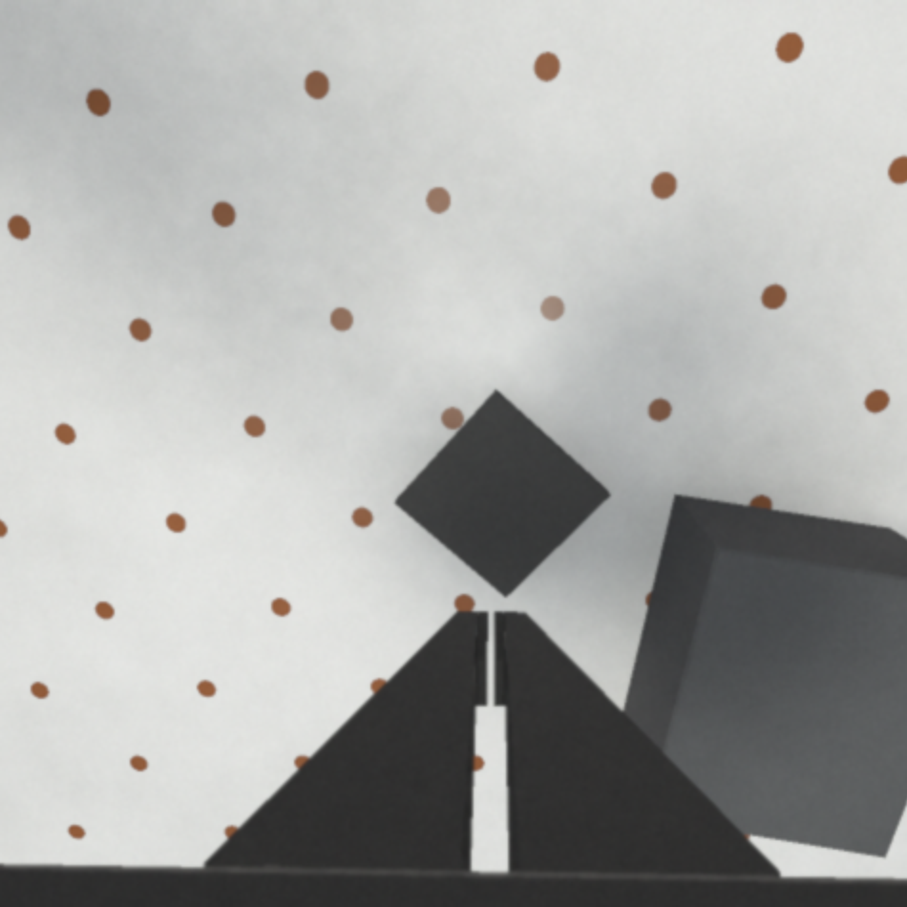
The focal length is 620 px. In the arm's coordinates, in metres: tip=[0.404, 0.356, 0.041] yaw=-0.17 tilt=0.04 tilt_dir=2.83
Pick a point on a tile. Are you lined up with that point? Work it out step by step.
Tile: at (501, 495)
Going straight down, the gripper lands at: (501, 502)
Gap right in the picture ~ 0.000 m
Gap up in the picture ~ 0.002 m
Picture right, in the arm's axes = (cos(yaw), sin(yaw)) = (cos(-0.17), sin(-0.17)) = (0.986, -0.169)
Picture up, in the arm's axes = (-sin(yaw), cos(yaw)) = (0.169, 0.986)
Move = gap right * picture right + gap up * picture up = 0.000 * (0.986, -0.169) + 0.002 * (0.169, 0.986) = (0.000, 0.002) m
New position = tip + move = (0.404, 0.356) + (0.000, 0.002) = (0.404, 0.358) m
Distance to move = sqrt(0.000**2 + 0.002**2) = 0.002 m
Lined up (within 0.02 m)? 0.002 < 0.02, so yes
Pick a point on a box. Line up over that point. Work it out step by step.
Box: at (799, 667)
Going straight down, the gripper lands at: (501, 502)
Gap right in the picture ~ 0.082 m
Gap up in the picture ~ -0.032 m
Picture right, in the arm's axes = (cos(yaw), sin(yaw)) = (cos(-0.17), sin(-0.17)) = (0.986, -0.169)
Picture up, in the arm's axes = (-sin(yaw), cos(yaw)) = (0.169, 0.986)
Move = gap right * picture right + gap up * picture up = 0.082 * (0.986, -0.169) + (-0.032) * (0.169, 0.986) = (0.075, -0.045) m
New position = tip + move = (0.404, 0.356) + (0.075, -0.045) = (0.479, 0.311) m
Distance to move = sqrt(0.075**2 + (-0.045)**2) = 0.087 m
Lined up before moving (within 0.02 m)? 0.087 >= 0.02, so no
